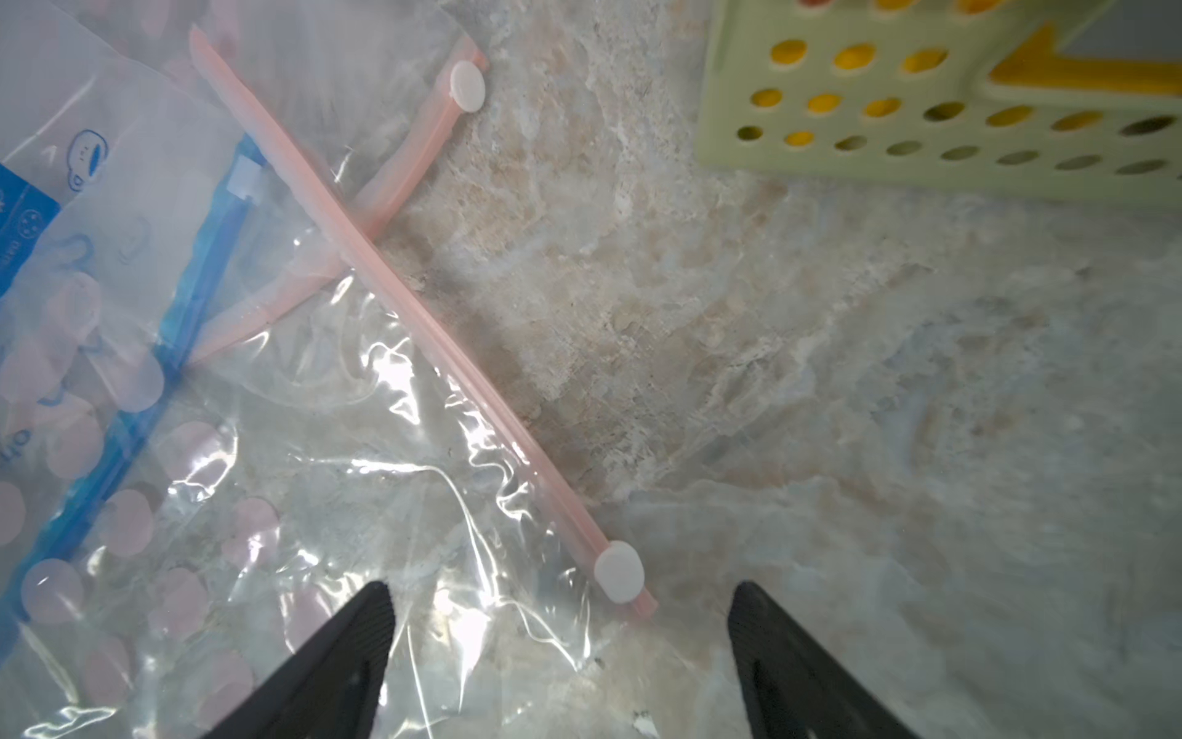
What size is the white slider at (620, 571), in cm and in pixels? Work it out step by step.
Real size ≈ 1.7 cm
Opposite edges: (604, 593), (636, 552)
Size in pixels = √((636 − 604)² + (593 − 552)²) = 52 px
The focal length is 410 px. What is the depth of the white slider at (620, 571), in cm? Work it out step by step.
Depth = focal length × real size ÷ size in pixels = 410 × 1.7 ÷ 52 = 13.4 cm
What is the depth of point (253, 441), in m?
0.167
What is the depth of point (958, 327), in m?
0.140
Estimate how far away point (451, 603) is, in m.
0.151
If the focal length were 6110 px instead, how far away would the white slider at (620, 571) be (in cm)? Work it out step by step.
Depth = focal length × real size ÷ size in pixels = 6110 × 1.7 ÷ 52 = 199.8 cm
